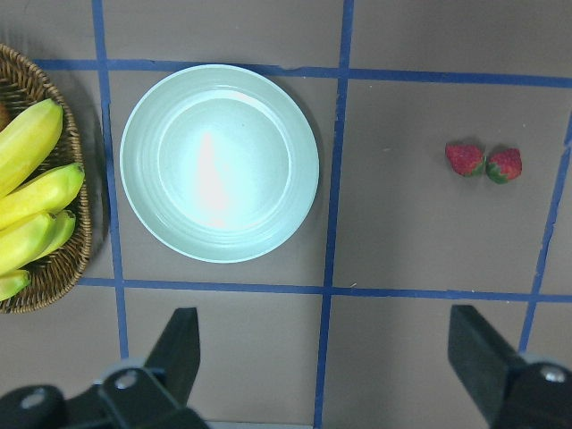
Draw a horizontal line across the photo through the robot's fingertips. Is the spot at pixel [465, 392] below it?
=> Yes.
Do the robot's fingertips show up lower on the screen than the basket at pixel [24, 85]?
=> Yes.
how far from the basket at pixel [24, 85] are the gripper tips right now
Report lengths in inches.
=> 15.8 inches in a straight line.
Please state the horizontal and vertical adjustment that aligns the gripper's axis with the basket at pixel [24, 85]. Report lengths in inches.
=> You'd move 11.0 inches to the left and 4.3 inches up.
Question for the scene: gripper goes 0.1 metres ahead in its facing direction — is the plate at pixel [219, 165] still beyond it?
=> yes
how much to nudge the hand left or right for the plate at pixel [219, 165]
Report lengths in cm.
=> Close to 9.4 centimetres to the left.
